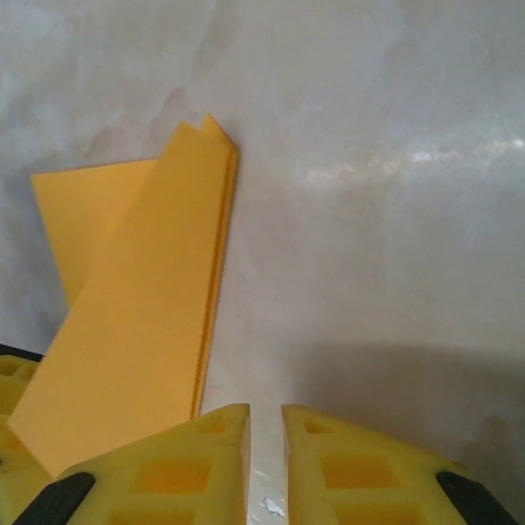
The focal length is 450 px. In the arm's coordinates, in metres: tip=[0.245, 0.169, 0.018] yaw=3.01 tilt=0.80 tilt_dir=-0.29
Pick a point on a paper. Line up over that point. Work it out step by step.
Paper: at (120, 374)
Going straight down, the gripper lands at: (295, 406)
Gap right in the image: about -0.045 m
Gap up in the image: about -0.005 m (as if seen from straight overhead; perspective puts the point's pixel above the landing spot)
Image right, in the arm's axes = (cos(yaw), sin(yaw)) = (cos(3.01), sin(3.01)) = (-0.991, 0.131)
Image up, in the arm's axes = (-sin(yaw), cos(yaw)) = (-0.131, -0.991)
Move = gap right * image right + gap up * image up = -0.045 * (-0.991, 0.131) + (-0.005) * (-0.131, -0.991) = (0.045, -0.001) m
New position = tip + move = (0.245, 0.169) + (0.045, -0.001) = (0.290, 0.168) m
Length of the move = sqrt(0.045^2 + (-0.001)^2) = 0.045 m
Already lined up (within 0.02 m)? 0.045 >= 0.02, so no
